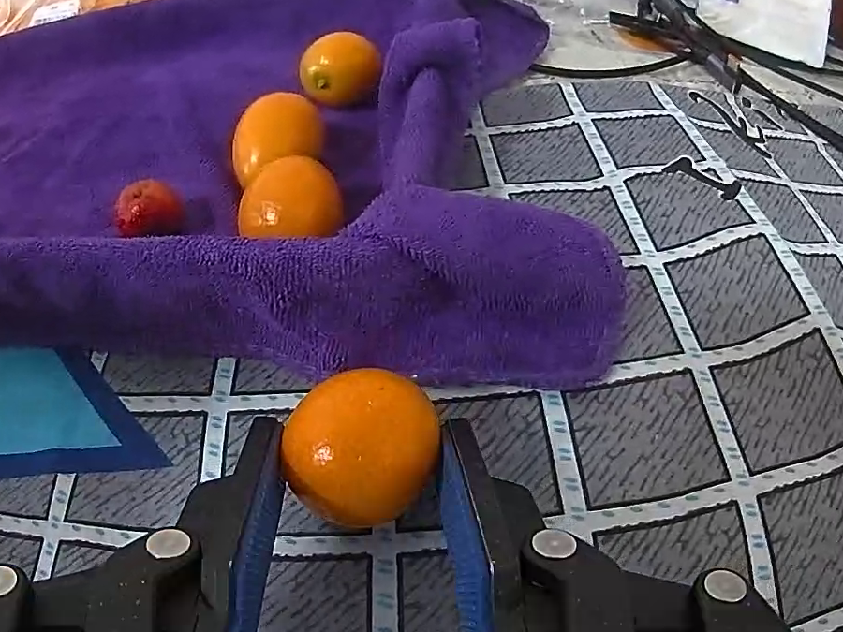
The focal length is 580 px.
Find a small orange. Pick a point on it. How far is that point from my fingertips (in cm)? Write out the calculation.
Where the fingertips would meet: pixel (365, 446), depth: about 12.9 cm
Small orange: pixel (362, 443), depth: about 10.4 cm
Ahead = object depth - fingertip depth = 10.4 - 12.9 = -2.5 cm
Right of the fingertips: about -0.1 cm
Down from the fingertips: about -0.8 cm
Distance = sqrt(ahead^2 + right^2 + down^2) = sqrt((-2.5)^2 + (-0.1)^2 + (-0.8)^2) = 2.6 cm
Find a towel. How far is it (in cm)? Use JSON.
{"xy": [440, 286], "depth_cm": 13.1}
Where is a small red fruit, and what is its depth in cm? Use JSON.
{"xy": [149, 206], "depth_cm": 17.8}
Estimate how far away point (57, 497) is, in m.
0.132
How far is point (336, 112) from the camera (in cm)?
23.1
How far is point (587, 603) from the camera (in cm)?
6.3
